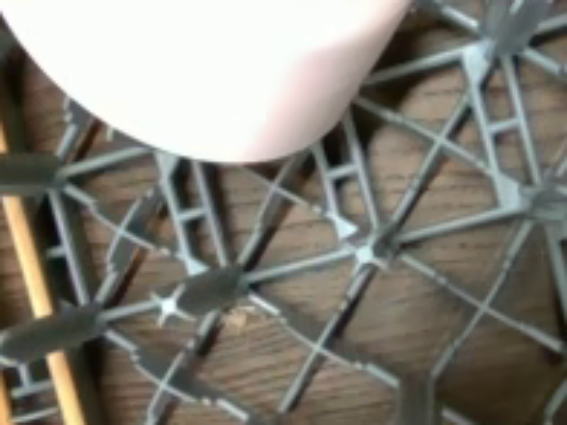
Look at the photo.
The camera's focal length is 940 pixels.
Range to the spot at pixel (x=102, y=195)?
It's about 33.0 cm away.
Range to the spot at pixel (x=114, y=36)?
It's about 22.1 cm away.
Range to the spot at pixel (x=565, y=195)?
It's about 30.5 cm away.
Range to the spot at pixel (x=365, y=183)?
It's about 31.2 cm away.
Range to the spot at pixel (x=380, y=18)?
It's about 23.5 cm away.
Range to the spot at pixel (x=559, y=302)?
It's about 31.0 cm away.
